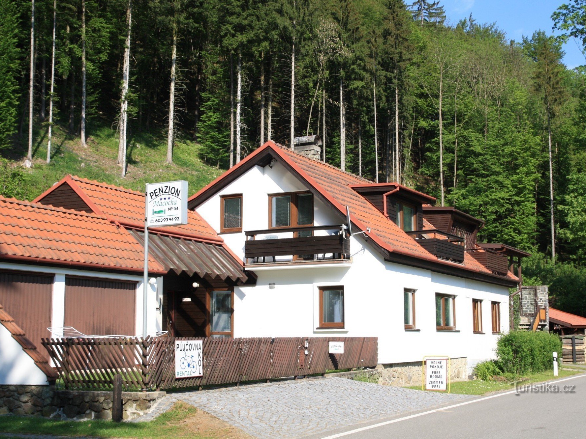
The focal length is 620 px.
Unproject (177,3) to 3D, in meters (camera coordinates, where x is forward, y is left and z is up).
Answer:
(49.46, 9.11, 17.12)

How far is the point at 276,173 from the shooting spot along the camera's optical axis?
2231 centimetres

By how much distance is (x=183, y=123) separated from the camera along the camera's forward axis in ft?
204

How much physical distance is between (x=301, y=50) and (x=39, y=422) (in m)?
40.6

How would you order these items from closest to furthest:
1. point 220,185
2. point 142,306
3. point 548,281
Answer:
point 142,306 → point 220,185 → point 548,281

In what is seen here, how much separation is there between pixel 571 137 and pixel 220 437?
173 ft

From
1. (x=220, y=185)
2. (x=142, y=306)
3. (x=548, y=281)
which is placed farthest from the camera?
(x=548, y=281)

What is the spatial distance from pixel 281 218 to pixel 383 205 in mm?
4169

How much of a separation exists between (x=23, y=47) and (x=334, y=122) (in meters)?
27.3

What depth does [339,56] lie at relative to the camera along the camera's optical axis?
50334mm

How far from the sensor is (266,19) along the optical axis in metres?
47.3

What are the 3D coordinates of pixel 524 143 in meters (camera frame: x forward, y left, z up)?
(57.72, -21.61, 7.11)

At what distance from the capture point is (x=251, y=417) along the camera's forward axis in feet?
38.0

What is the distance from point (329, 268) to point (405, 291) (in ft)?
9.87

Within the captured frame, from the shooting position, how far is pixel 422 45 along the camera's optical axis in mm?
70005

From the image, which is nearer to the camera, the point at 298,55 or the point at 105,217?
the point at 105,217

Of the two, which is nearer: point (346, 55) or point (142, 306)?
point (142, 306)

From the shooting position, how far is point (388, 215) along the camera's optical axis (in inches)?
933

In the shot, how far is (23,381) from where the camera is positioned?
507 inches

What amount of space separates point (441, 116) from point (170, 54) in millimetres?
25708

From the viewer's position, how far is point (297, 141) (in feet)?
91.2

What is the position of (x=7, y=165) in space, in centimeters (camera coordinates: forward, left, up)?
(3378, 1533, 288)

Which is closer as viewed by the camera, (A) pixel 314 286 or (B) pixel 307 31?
(A) pixel 314 286
